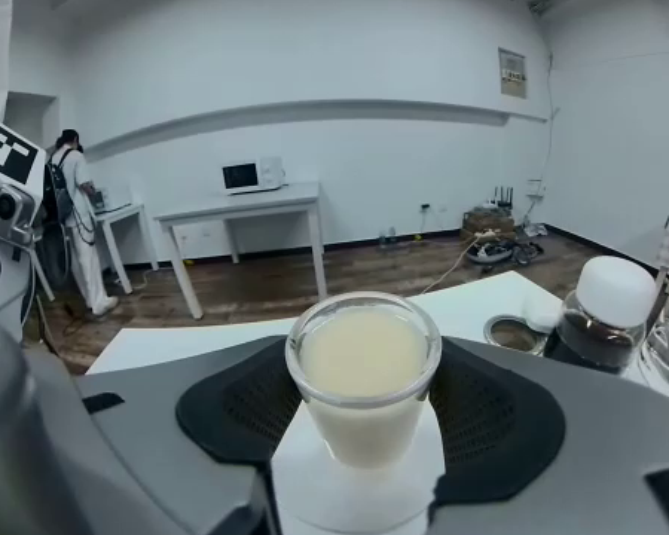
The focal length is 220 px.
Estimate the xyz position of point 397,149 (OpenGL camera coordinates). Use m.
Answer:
(0.592, 1.127, -1.892)

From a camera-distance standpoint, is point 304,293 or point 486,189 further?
point 486,189

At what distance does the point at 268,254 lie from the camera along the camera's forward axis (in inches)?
91.54

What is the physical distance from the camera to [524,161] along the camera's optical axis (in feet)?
6.261

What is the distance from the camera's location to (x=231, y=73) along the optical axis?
1442 mm

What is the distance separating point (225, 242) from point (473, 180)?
275.6 centimetres

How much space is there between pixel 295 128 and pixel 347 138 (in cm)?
48.8

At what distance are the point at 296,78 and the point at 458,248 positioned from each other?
2.214m

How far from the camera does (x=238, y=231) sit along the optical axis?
2195 millimetres

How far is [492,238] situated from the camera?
1928 millimetres

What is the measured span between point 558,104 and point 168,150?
170.54 inches

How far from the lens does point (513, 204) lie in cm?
217.1

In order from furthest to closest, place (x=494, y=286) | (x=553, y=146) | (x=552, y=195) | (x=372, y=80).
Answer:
(x=552, y=195) > (x=553, y=146) > (x=372, y=80) > (x=494, y=286)

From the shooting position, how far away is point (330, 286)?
69.56 inches

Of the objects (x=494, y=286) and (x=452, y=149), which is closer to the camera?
(x=494, y=286)

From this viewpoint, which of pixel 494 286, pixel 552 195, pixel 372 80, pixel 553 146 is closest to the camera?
pixel 494 286

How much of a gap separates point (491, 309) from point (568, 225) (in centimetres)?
302.3

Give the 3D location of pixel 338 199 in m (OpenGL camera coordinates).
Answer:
(0.028, 0.649, -2.098)

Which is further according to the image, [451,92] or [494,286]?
[451,92]

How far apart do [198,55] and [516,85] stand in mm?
3269

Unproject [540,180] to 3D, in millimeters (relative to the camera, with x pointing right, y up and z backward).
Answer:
(2608, 1022, -2003)

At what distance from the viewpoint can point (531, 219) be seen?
2.243 m

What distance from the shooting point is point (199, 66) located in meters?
1.382
